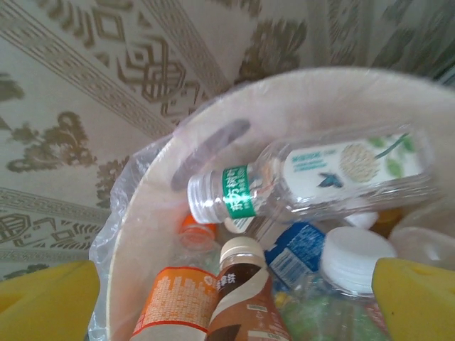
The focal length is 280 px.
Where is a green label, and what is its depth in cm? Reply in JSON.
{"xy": [236, 186], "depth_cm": 20.9}
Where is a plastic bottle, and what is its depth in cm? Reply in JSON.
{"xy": [310, 177], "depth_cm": 18.4}
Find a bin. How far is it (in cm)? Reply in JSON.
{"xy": [328, 88], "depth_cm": 18.6}
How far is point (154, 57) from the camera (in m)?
0.152
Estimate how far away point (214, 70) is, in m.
0.184
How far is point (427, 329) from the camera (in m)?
0.067
